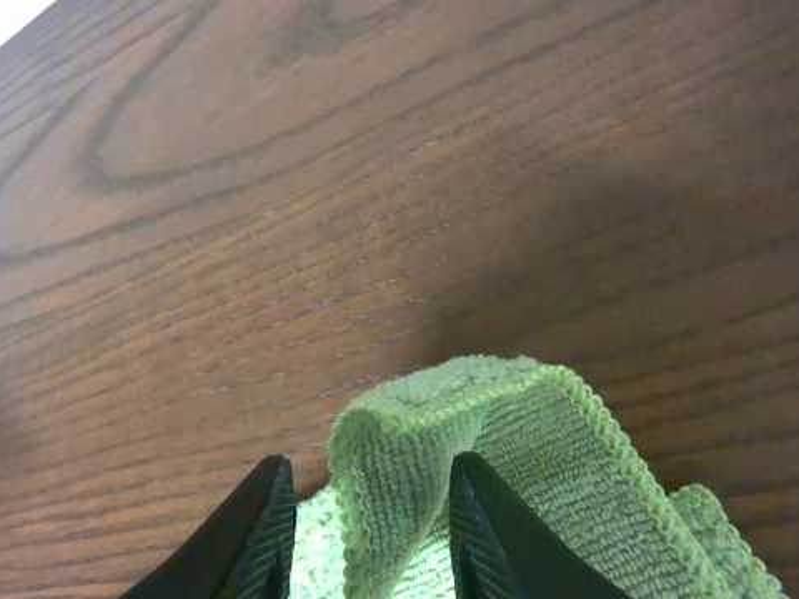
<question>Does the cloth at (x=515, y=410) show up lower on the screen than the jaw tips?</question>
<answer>No.</answer>
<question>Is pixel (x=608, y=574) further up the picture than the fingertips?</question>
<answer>No.</answer>
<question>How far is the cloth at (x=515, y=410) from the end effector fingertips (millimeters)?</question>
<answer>40 mm.</answer>
